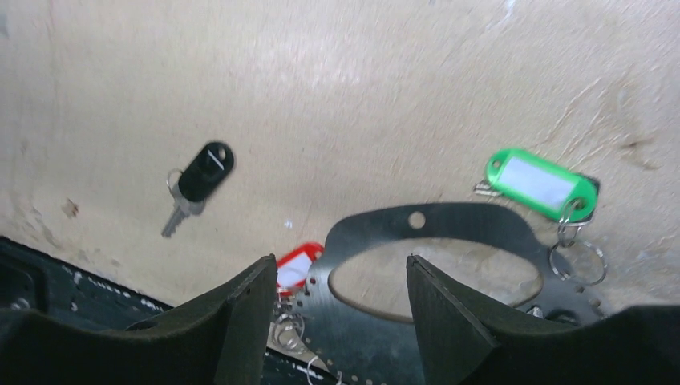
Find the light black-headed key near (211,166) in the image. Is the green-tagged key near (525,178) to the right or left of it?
right

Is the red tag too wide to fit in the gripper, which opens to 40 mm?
no

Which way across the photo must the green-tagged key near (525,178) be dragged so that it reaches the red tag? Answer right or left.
left

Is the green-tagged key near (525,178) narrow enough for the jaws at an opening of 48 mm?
yes

